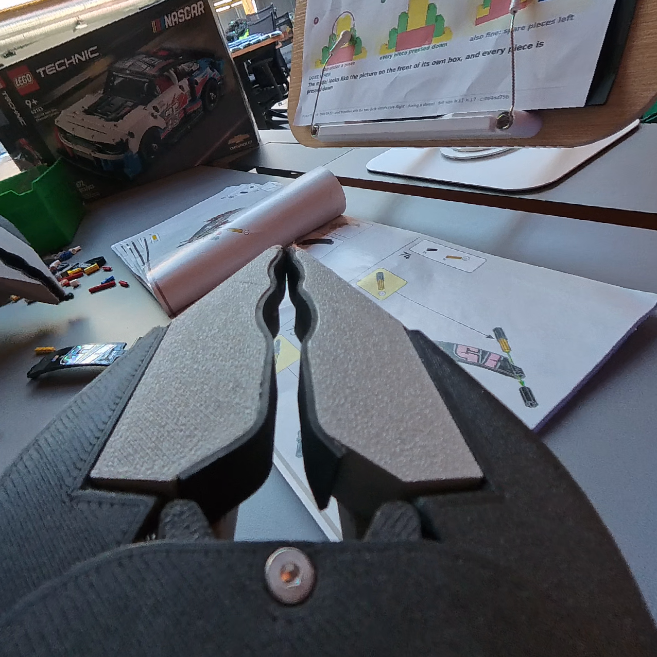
Query: distance from camera to the surface at column 56, row 50?
Result: 61.5 cm
Query: Depth-wise, the green bin at column 35, row 202 or the set box at column 115, row 95: which comes first?
Result: The green bin
Query: How big is the depth gap between the surface at column 255, row 44 and the surface at column 566, row 107?
Result: 285.4 cm
Query: Is the open instruction booklet at column 489, row 309 more in the foreground than the surface at column 22, row 178? True or false?
Result: True
